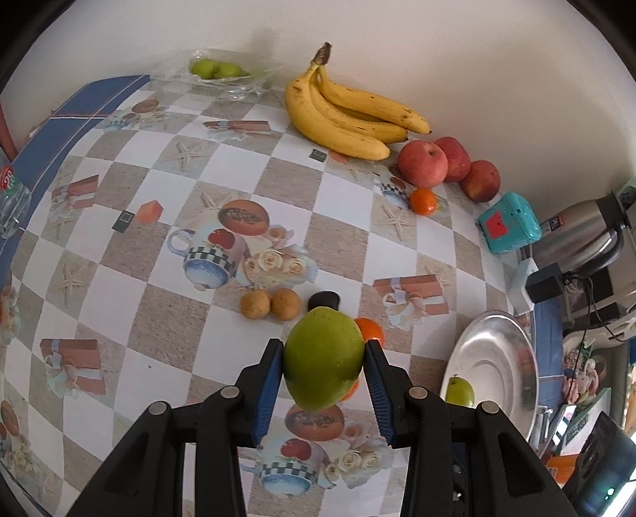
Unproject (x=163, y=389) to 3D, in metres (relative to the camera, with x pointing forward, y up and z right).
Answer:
(0.153, -0.103, -0.127)

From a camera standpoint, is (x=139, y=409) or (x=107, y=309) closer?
(x=139, y=409)

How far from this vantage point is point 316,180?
0.28 meters

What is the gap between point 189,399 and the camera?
0.513ft

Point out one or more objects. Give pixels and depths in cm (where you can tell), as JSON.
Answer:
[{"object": "teal box", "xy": [508, 228], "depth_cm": 29.6}, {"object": "green mango", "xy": [323, 359], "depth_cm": 9.8}, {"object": "small tangerine", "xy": [424, 201], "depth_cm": 28.5}, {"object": "kettle", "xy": [579, 238]}, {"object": "charger", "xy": [545, 282]}]

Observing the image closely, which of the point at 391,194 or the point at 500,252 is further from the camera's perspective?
the point at 500,252

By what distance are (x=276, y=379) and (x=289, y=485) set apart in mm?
150

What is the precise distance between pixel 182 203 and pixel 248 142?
0.11 m

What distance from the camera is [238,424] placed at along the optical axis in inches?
2.35

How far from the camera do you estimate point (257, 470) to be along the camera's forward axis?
0.14m

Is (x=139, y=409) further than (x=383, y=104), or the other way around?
(x=383, y=104)

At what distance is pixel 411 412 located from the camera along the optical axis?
0.06 meters

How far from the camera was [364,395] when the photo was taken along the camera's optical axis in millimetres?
198

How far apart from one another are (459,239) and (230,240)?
0.30 metres

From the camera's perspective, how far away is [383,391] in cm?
7.4

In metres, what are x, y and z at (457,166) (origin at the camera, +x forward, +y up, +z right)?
(0.332, 0.151, 0.220)

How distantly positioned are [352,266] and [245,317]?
116 millimetres

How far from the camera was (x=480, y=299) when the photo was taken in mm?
285
